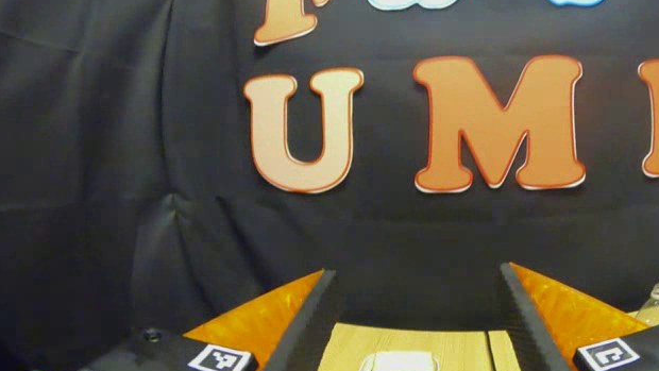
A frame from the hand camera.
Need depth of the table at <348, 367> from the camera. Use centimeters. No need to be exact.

55 cm

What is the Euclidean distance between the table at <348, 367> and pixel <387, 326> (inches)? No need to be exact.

10 in

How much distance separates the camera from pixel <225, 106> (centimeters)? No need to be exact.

81 cm

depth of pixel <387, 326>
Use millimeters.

793 mm

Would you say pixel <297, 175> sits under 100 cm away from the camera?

yes

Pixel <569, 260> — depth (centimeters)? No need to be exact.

55 cm

